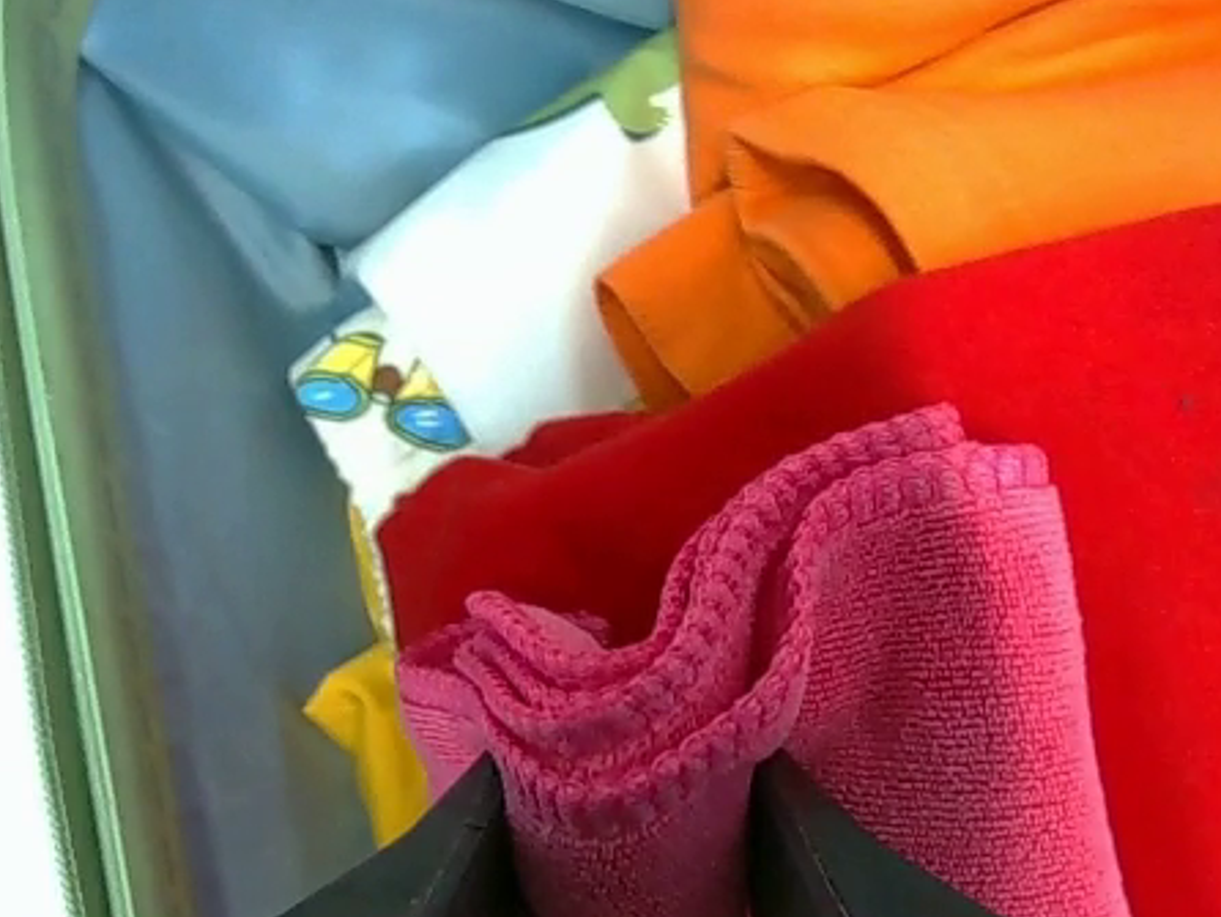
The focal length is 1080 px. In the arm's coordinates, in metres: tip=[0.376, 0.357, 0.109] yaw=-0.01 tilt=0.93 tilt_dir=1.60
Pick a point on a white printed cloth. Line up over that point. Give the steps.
White printed cloth: at (458, 310)
Going straight down, the gripper lands at: (634, 777)
Error right in the picture ~ -0.041 m
Error up in the picture ~ 0.092 m
Picture right, in the arm's axes = (cos(yaw), sin(yaw)) = (cos(-0.01), sin(-0.01)) = (1.000, -0.010)
Picture up, in the arm's axes = (-sin(yaw), cos(yaw)) = (0.010, 1.000)
Move = error right * picture right + error up * picture up = -0.041 * (1.000, -0.010) + 0.092 * (0.010, 1.000) = (-0.040, 0.092) m
Goal = tip + move = (0.376, 0.357) + (-0.040, 0.092) = (0.336, 0.449) m
Length of the move = sqrt((-0.040)**2 + 0.092**2) = 0.100 m
Already lined up (within 0.02 m)? 0.100 >= 0.02, so no
